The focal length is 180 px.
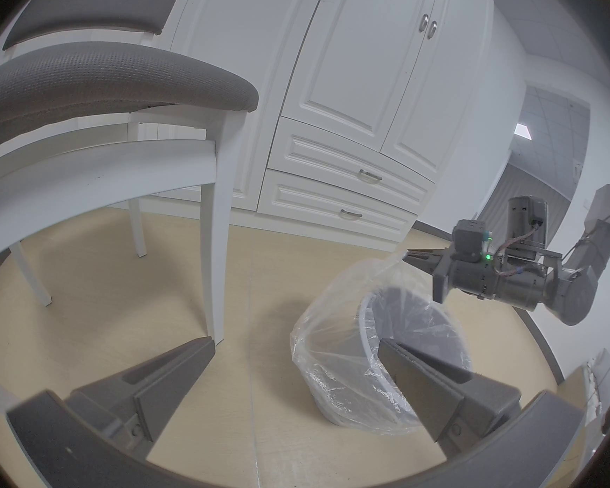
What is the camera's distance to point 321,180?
0.675m

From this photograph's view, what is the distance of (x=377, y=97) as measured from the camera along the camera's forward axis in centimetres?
51.9

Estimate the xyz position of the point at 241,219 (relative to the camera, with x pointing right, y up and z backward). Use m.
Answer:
(-0.262, 0.103, -0.718)

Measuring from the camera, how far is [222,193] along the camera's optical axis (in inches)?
6.60

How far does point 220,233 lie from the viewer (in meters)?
0.192

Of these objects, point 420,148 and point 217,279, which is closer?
point 217,279

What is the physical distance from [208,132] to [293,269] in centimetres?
53.0

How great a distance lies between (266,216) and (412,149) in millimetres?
679

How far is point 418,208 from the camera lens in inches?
33.01

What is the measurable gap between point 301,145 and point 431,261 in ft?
1.757

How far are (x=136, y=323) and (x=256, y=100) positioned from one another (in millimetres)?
477

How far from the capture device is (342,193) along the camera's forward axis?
0.725 meters

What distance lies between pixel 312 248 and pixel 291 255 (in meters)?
0.120

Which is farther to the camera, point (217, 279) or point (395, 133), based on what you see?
point (395, 133)

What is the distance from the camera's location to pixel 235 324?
390 millimetres

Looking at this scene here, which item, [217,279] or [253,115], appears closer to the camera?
[217,279]

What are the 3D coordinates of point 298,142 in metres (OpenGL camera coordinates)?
(-0.017, 0.347, -0.572)

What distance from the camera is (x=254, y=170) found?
60.3cm

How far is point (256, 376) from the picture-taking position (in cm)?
30.9

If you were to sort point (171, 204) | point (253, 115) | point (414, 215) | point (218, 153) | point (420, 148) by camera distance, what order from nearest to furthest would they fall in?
1. point (218, 153)
2. point (253, 115)
3. point (171, 204)
4. point (420, 148)
5. point (414, 215)

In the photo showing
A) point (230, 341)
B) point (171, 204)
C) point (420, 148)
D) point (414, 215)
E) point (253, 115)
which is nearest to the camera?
point (230, 341)

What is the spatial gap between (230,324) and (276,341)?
0.117 meters

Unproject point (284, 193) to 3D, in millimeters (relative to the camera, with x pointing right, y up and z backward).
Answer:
(-78, 194, -680)
